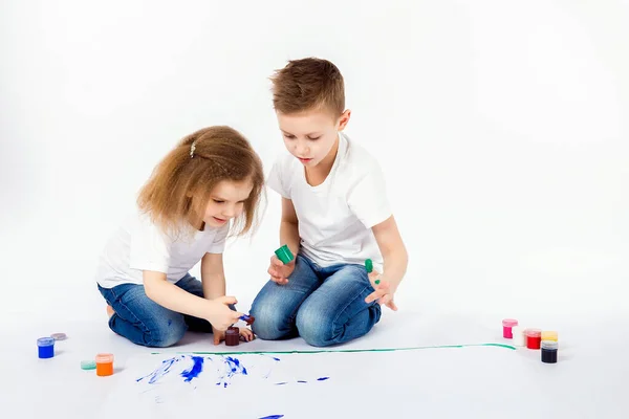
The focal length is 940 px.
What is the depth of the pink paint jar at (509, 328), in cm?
275.6
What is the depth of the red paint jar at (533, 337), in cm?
263.7
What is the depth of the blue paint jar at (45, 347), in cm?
257.2
